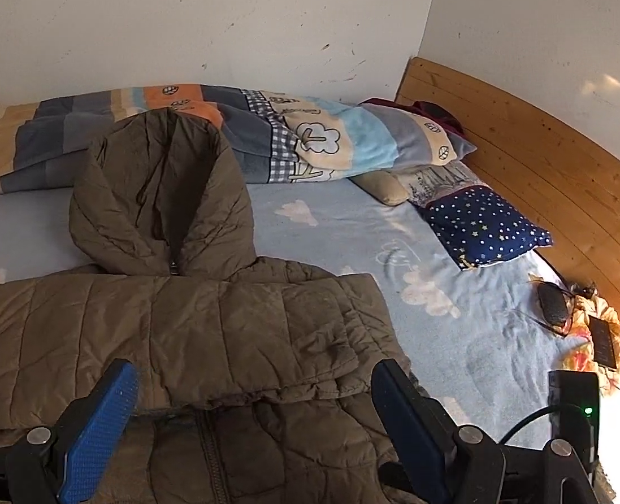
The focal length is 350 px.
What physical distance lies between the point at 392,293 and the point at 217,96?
29.19 inches

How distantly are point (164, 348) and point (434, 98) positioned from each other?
1.349m

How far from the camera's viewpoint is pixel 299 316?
15.11 inches

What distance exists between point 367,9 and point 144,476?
1.485 meters

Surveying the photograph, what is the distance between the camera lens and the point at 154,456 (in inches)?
9.71

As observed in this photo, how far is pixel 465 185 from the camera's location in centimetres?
93.1

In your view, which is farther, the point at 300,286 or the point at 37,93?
the point at 37,93

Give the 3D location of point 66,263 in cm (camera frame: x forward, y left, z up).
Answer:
(44.1, 36.9, -1.3)

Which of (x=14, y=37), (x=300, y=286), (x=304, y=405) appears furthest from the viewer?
(x=14, y=37)

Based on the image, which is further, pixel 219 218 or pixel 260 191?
pixel 260 191

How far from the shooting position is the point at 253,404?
12.83 inches

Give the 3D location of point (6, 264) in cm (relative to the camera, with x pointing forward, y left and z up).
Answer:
(39.1, 46.8, -1.3)

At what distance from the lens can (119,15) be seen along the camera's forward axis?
764mm

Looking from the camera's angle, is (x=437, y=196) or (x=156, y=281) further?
(x=437, y=196)

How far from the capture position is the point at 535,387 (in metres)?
0.493

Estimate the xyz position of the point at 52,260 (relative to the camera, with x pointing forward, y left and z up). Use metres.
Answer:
(0.433, 0.394, -0.009)

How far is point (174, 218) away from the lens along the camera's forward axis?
1.720ft

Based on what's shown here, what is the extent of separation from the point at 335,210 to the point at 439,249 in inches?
10.47

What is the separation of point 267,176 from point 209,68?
0.538m

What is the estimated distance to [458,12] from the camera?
1084 millimetres

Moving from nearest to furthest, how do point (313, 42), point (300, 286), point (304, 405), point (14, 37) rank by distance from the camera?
point (304, 405), point (300, 286), point (14, 37), point (313, 42)

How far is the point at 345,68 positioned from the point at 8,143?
118.0 centimetres

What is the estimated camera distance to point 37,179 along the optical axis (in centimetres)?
54.3
